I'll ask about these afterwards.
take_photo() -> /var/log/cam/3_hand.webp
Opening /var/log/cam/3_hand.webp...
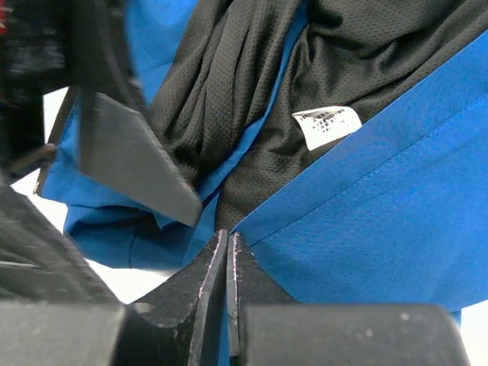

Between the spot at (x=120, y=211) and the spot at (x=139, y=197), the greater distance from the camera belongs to the spot at (x=120, y=211).
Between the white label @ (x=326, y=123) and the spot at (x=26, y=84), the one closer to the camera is the spot at (x=26, y=84).
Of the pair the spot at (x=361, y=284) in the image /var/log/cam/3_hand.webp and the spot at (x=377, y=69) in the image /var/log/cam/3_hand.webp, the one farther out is the spot at (x=377, y=69) in the image /var/log/cam/3_hand.webp.
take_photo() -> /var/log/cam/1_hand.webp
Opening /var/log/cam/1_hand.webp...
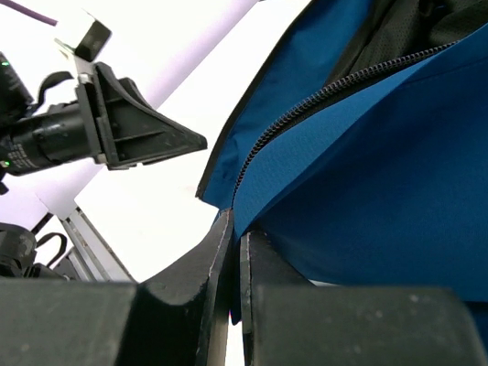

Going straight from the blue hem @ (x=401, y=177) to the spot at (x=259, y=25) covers 73.6 cm.
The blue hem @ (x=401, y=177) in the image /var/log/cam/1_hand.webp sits 15.7 cm from the camera.
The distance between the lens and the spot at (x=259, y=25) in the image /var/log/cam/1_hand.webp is 80.3 cm.
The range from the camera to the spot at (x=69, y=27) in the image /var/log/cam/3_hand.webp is 17.0 cm.
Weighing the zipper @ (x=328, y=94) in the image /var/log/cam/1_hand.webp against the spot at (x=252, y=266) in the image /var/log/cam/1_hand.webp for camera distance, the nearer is the spot at (x=252, y=266) in the image /var/log/cam/1_hand.webp.
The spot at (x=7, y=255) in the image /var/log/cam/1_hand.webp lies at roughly 44.1 cm from the camera.
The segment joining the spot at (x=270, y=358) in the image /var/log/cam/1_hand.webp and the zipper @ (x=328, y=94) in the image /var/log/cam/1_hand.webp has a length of 13.0 cm.
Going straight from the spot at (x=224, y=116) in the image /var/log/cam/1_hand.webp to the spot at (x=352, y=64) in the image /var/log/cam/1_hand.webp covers 35.1 cm.
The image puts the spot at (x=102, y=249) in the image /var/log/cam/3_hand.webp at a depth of 26.1 cm.
